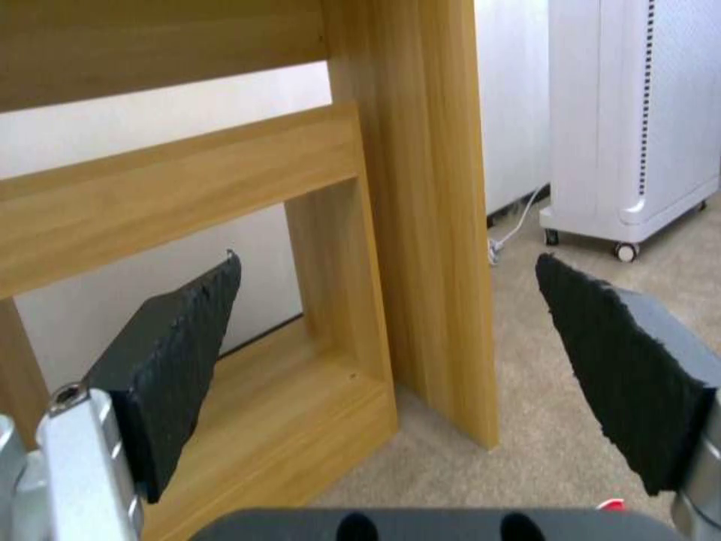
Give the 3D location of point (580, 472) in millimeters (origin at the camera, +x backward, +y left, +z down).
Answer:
(-562, -342, 235)

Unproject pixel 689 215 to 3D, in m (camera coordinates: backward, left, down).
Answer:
(-1.242, -1.139, -0.147)

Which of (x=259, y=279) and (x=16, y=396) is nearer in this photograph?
(x=16, y=396)

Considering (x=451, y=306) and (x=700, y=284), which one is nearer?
(x=451, y=306)

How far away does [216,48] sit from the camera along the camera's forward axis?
2.106 ft

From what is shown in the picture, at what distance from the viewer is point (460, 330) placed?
0.61 meters

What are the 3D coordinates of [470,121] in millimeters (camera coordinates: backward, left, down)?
(-498, -150, -155)

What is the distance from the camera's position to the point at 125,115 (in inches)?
32.35

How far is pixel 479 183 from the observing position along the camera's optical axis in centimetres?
52.3

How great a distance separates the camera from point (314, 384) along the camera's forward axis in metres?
0.73

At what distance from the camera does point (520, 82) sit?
1.57m

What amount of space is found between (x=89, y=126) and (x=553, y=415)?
1052 mm

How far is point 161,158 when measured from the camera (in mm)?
447

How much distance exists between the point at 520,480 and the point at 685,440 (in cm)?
57.9

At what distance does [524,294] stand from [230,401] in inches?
31.55

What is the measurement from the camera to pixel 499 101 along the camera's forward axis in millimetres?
1513

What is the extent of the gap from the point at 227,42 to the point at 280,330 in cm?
52.2

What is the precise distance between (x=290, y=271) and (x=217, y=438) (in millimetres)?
489

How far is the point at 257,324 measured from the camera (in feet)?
3.45

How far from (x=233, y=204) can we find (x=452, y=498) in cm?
47.2
